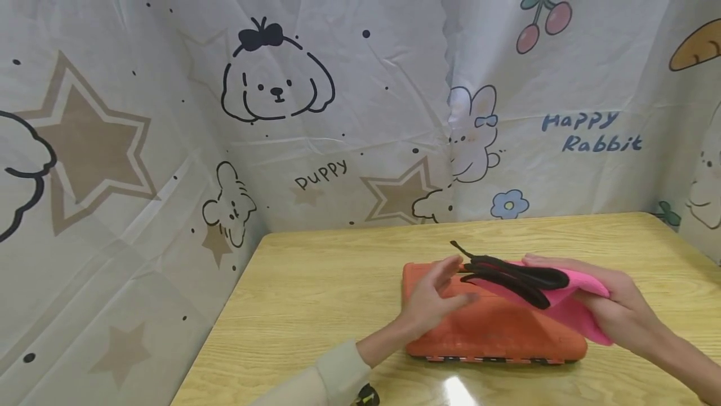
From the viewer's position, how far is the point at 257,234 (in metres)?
0.796

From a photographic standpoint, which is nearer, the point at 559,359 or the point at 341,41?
the point at 559,359

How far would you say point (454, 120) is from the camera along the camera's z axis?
587 mm

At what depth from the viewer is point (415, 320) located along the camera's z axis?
1.244 feet

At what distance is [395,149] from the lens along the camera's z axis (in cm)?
62.9

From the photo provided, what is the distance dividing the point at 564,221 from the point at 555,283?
0.511m

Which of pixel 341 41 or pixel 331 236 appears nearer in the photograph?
pixel 341 41

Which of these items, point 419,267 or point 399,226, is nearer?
point 419,267

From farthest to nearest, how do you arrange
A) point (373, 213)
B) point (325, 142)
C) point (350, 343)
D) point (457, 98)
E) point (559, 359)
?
1. point (373, 213)
2. point (325, 142)
3. point (457, 98)
4. point (559, 359)
5. point (350, 343)

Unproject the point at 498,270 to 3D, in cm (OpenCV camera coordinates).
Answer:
(16.2, 9.2, 34.5)

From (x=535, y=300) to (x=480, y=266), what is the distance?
0.085m

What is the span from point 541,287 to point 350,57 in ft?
1.680

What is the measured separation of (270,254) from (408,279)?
38.0 cm

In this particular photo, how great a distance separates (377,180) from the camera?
674 millimetres

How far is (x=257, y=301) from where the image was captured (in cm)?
61.1

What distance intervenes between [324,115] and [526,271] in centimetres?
48.2

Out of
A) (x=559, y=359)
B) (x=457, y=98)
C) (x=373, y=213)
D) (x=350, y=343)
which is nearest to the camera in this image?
(x=350, y=343)

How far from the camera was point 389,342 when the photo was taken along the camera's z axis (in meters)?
0.372

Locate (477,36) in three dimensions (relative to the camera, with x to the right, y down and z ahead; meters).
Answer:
(0.205, -0.343, 0.521)

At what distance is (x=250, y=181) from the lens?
71.4 cm

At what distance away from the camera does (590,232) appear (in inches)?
25.71

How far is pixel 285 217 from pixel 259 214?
7.9cm

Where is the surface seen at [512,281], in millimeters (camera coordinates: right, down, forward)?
(169, 100, 324)
